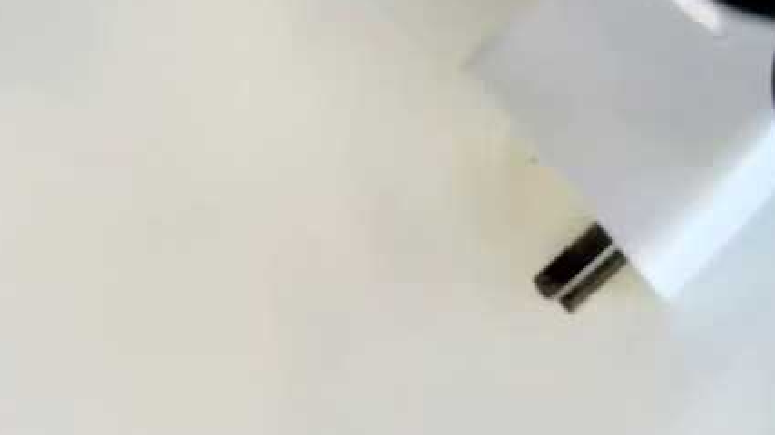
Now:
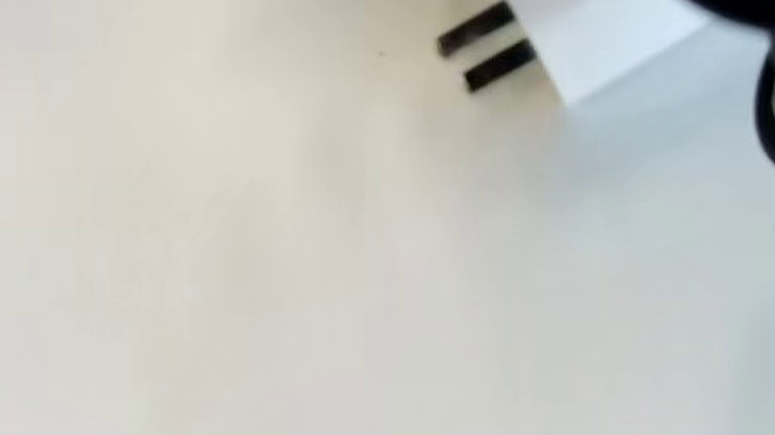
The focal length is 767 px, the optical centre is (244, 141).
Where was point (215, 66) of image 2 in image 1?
[342, 174]
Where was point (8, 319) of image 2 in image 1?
out of view
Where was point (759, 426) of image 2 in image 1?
out of view
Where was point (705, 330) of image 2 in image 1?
out of view
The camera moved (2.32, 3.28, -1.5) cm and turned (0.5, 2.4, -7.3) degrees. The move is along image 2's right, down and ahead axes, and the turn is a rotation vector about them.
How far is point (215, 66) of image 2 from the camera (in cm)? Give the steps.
In image 1: (342, 174)
Lens distortion: small
Corrected for the turn = (342, 174) rotated by (-0.5, -2.4, 7.3) degrees = (304, 191)
Shift in y = 191 - 66 = 125 px
Pixels from centre = 191 - 141 = 50 px
Depth = (focal length × move down - pixels from centre × move ahead) / shift = (767 × 3.28 - 50 × (-1.5)) / 125 = (2515.76 - (-75)) / 125 = 2590.76 / 125 = 20.7 cm
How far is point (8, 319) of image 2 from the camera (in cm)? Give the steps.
In image 1: out of view, so can't triangulate
Estimated depth ≈ 21.2 cm
